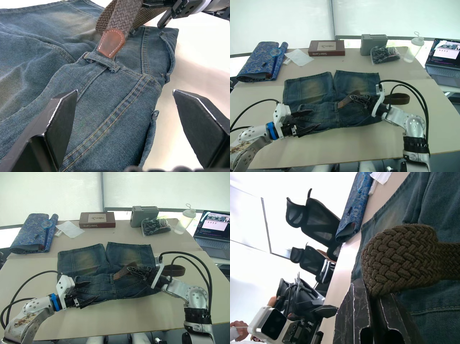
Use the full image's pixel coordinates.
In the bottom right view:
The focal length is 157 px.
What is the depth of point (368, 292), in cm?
7.4
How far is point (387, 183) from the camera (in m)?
0.452
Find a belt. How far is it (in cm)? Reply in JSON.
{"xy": [400, 256], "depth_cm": 7.2}
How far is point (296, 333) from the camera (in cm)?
25.1
